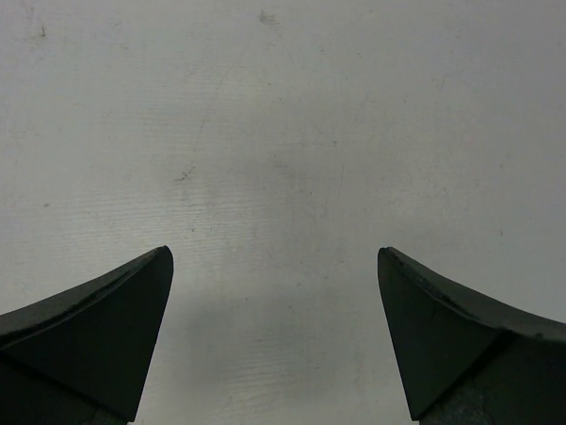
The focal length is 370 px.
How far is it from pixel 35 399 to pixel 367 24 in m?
0.39

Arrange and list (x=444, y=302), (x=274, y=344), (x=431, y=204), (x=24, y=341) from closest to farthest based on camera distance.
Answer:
(x=24, y=341) → (x=444, y=302) → (x=274, y=344) → (x=431, y=204)

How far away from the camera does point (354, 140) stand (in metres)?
0.34

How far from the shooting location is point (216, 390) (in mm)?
290

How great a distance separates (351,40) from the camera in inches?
14.22

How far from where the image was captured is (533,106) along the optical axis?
0.39 meters

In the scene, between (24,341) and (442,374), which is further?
(442,374)

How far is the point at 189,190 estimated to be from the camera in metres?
0.31

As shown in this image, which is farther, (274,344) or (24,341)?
(274,344)

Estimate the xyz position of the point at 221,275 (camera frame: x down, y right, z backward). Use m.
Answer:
(0.052, -0.050, -0.305)

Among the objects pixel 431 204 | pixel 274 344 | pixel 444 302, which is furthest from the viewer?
pixel 431 204

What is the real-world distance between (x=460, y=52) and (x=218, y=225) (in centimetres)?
30.7

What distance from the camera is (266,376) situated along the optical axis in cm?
29.8

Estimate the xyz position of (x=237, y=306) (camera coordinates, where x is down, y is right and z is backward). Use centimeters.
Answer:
(7.7, -3.7, -30.3)

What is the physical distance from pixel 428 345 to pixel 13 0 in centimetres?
40.0

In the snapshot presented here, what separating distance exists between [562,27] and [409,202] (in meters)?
0.29

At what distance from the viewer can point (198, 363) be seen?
0.29 metres

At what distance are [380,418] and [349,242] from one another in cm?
15.0

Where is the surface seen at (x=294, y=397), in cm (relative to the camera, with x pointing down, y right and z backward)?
(15.0, 0.9, -30.0)

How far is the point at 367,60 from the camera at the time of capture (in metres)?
0.36

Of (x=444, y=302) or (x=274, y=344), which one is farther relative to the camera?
(x=274, y=344)

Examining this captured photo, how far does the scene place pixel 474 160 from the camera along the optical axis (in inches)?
14.33

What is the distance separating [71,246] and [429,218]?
1.014ft
